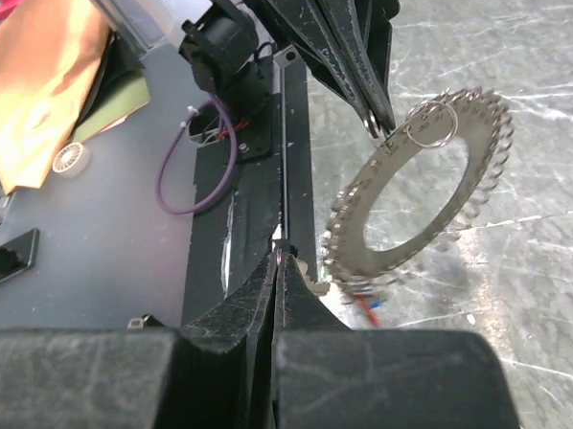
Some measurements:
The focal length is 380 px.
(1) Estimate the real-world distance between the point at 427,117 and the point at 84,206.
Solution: 21.6 inches
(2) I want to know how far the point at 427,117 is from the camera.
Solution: 6.8 inches
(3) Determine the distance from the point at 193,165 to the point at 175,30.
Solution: 7.0 inches
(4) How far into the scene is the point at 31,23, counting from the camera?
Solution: 30.9 inches
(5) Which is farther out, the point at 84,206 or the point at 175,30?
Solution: The point at 84,206
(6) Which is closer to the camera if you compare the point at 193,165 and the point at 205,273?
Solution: The point at 205,273
